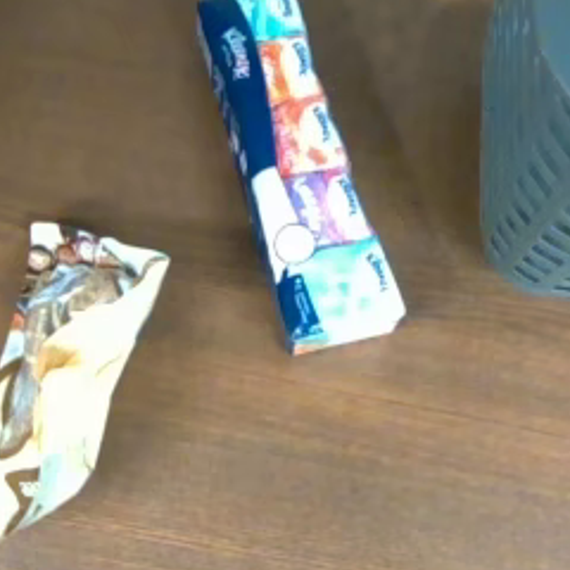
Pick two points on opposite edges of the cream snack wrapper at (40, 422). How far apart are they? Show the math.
Actual size ≈ 18.2 cm
Edges: (1, 538), (102, 239)
Size in the image = sqrt((102 - 1)^2 + (538 - 239)^2) = 316 px
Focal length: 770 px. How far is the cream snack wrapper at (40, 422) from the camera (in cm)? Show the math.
Distance = focal length * actual size / size in the image = 770 * 18.2 / 316 = 44.3 cm
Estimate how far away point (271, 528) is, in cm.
47.2
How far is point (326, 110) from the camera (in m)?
0.527
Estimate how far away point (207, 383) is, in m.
0.508
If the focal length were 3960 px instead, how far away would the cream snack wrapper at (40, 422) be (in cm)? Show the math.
Distance = focal length * actual size / size in the image = 3960 * 18.2 / 316 = 228.1 cm
